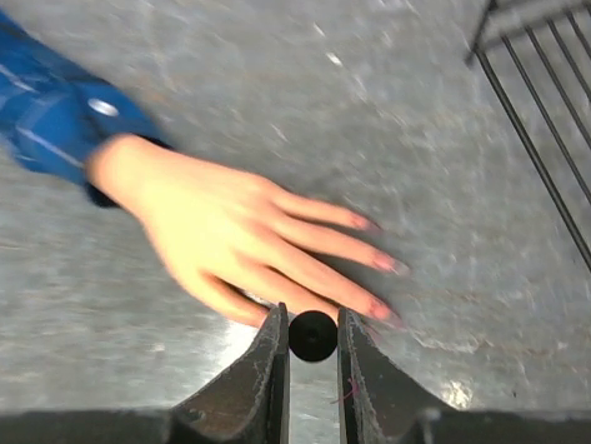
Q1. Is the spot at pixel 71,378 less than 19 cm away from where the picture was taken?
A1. nope

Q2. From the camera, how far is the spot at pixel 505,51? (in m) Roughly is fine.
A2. 0.33 m

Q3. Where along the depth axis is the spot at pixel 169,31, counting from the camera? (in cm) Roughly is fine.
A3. 39 cm

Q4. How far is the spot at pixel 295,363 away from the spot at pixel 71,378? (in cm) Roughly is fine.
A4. 16 cm

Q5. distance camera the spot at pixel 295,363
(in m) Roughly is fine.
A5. 0.31 m

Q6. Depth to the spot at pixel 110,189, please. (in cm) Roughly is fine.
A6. 32 cm

